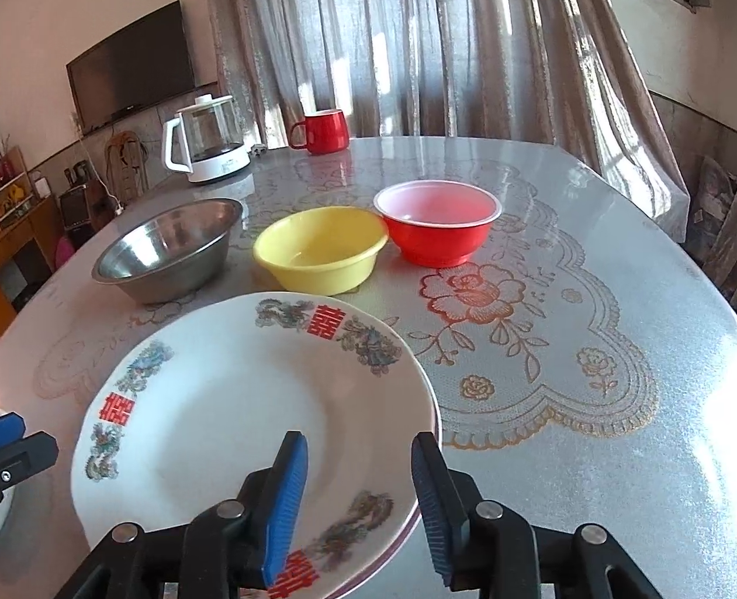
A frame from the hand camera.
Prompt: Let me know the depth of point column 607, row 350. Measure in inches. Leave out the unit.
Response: 8.9

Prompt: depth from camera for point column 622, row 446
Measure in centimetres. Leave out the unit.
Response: 16.3

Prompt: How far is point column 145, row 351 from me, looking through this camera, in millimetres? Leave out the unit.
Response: 204

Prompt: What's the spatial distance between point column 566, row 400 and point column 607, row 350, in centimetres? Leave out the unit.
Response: 6.9

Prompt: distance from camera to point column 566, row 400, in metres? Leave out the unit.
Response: 0.195

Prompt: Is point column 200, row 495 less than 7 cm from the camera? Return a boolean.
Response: False

